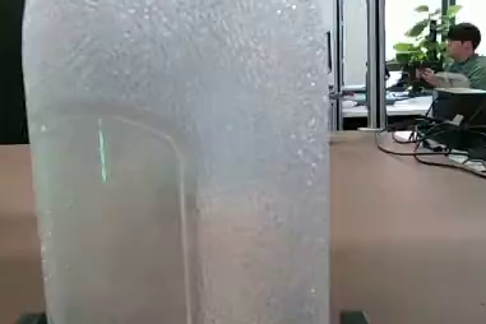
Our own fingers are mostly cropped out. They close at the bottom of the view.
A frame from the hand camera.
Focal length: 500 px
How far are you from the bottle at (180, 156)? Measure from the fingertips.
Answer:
6.4 cm
